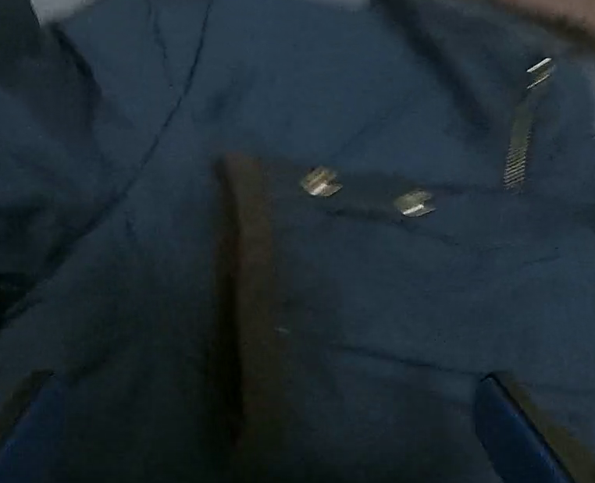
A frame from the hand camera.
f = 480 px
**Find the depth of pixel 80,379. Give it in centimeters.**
around 11.4 cm

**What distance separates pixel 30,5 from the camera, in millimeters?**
around 133 mm

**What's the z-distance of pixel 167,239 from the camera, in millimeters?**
around 138 mm

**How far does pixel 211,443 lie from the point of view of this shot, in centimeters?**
around 11.7 cm

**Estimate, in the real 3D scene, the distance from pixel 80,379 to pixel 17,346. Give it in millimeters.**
around 20 mm

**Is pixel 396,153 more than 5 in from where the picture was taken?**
yep

